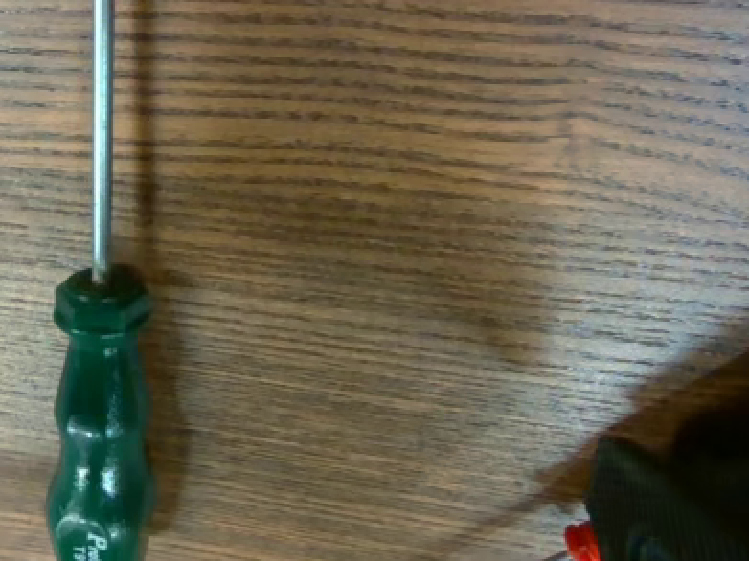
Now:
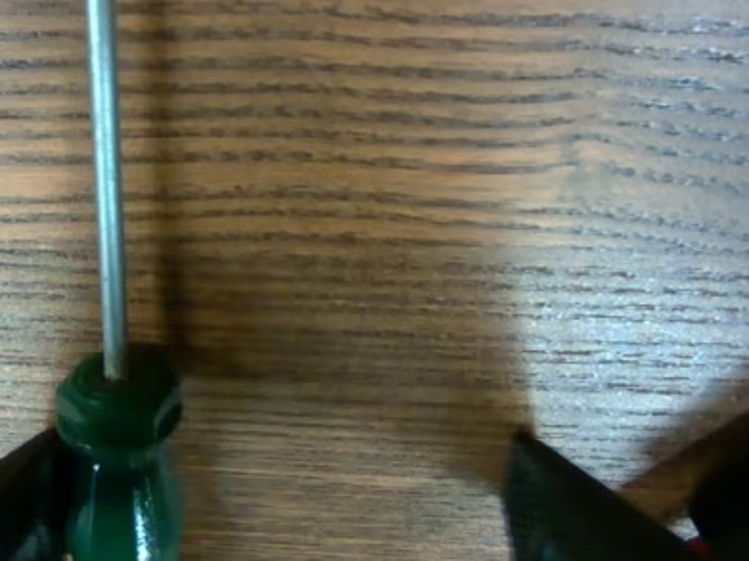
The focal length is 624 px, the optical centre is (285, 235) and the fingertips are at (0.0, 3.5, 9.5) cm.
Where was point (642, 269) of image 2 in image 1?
[626, 230]
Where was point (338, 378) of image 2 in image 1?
[368, 306]
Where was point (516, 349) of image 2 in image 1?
[517, 293]
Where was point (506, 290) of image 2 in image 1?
[511, 240]
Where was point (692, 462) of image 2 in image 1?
[672, 410]
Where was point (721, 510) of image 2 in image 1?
[691, 449]
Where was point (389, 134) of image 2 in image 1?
[418, 104]
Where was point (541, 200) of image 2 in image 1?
[541, 165]
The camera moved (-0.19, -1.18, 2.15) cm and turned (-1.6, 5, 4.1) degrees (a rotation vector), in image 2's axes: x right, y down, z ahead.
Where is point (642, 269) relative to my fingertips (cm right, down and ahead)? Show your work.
Match in image 1: (626, 230)
Lens distortion: small
With the camera's turn undone = (626, 230) rotated by (1.6, -5, -4.1) degrees = (557, 192)
Parallax in x = 557 - 642 = -85 px
Pixels from centre = 557 - 285 = 272 px
Depth = (focal length * move right - pixels from centre * move ahead) / parallax = (624 * (-0.19) - 272 * 2.15) / (-85) = (-118.56 - 584.8) / (-85) = -703.36 / (-85) = 8.3 cm
Right of the camera = (x - centre x) * depth / focal length = (642 - 285) * 8.3 / 624 = 4.7 cm
Down from the camera = (y - centre y) * depth / focal length = (269 - 235) * 8.3 / 624 = 0.5 cm
From the fingertips = (right, down, depth) - fingertips = (4.7, 0.5, 8.3) - (0.0, 3.5, 9.5) = (4.7, -3.0, -1.2) cm
Would closing now pinch that exact spot? no
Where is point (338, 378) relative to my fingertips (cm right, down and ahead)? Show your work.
Match in image 1: (368, 306)
Lens distortion: small
With the camera's turn undone = (368, 306) rotated by (1.6, -5, -4.1) degrees = (317, 284)
Parallax in y = 284 - 378 = -94 px
Pixels from centre = 284 - 235 = 49 px
Depth = (focal length * move down - pixels from centre * move ahead) / parallax = (624 * (-1.18) - 49 * 2.15) / (-94) = (-736.32 - 105.35) / (-94) = -841.67 / (-94) = 9.0 cm
Right of the camera = (x - centre x) * depth / focal length = (338 - 285) * 9.0 / 624 = 0.8 cm
Down from the camera = (y - centre y) * depth / focal length = (378 - 235) * 9.0 / 624 = 2.1 cm
From the fingertips = (right, down, depth) - fingertips = (0.8, 2.1, 9.0) - (0.0, 3.5, 9.5) = (0.8, -1.4, -0.5) cm
Would closing now pinch that exact spot? maybe
